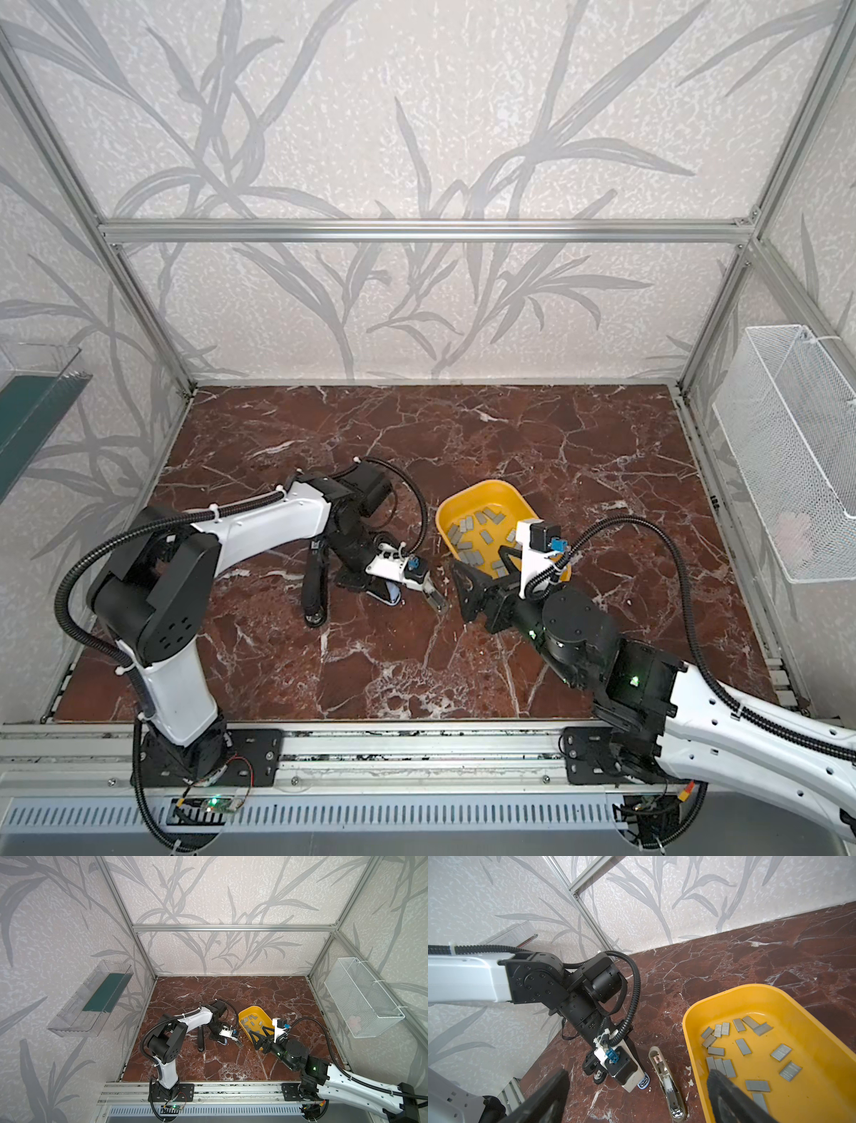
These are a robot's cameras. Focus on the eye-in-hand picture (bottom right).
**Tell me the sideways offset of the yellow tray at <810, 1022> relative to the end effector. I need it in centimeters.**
Right by 23.0 cm

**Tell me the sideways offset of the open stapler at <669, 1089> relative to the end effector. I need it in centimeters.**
Right by 6.1 cm

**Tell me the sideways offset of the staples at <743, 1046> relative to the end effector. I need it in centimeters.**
Right by 19.0 cm

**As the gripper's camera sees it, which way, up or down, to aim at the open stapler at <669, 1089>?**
Down

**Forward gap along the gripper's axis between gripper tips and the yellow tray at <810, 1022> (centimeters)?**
9.4 cm

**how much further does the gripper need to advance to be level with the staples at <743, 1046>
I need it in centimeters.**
13.1 cm

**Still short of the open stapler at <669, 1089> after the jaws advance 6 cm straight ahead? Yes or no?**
Yes

